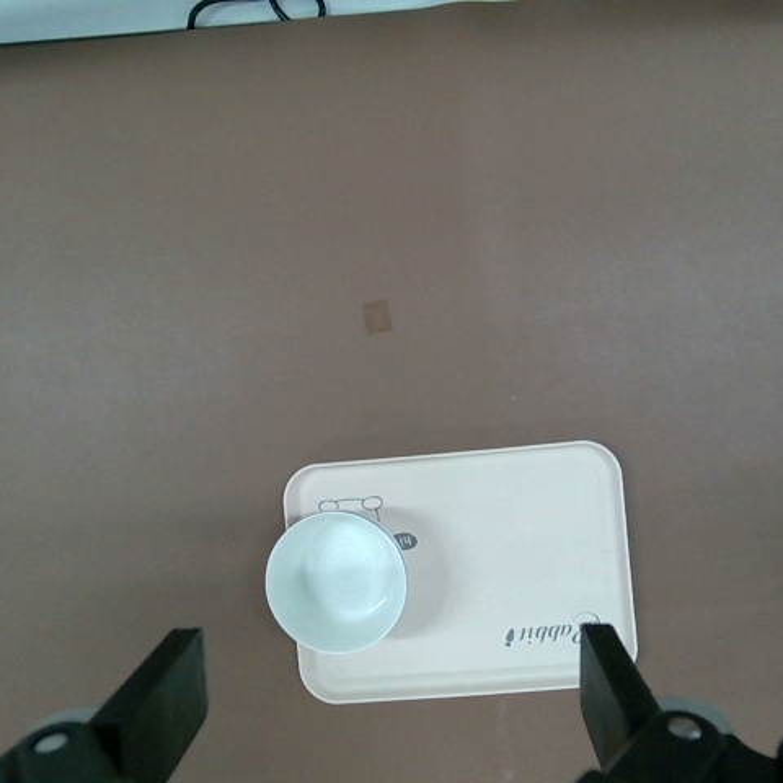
What is the remaining forward travel for the fingers to reach the tray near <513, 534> in centimetres? Roughly is fine.
Close to 40 cm.
Would you need to slide right to line up with the light blue cup near <335, 579>? Reply YES or NO.
NO
Camera-to-light blue cup near <335, 579> range in centimetres? Roughly is fine.
57 cm or so.
